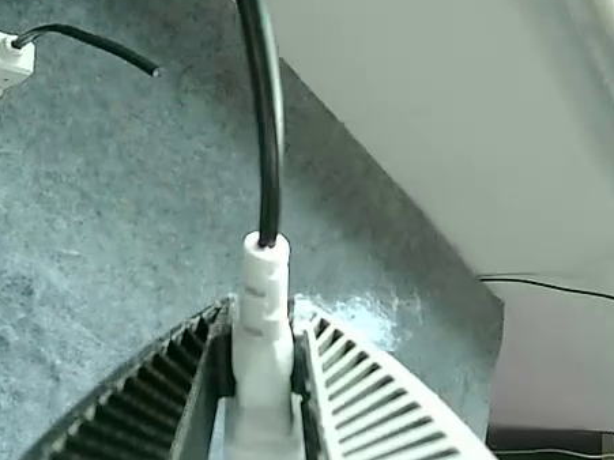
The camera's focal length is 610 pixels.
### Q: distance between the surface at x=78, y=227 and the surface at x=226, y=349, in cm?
28 centimeters

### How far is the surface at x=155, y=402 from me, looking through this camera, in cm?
10 centimeters

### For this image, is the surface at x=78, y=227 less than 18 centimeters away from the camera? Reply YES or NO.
NO

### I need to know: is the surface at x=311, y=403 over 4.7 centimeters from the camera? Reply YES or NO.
YES

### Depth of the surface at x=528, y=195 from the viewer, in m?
0.64 meters

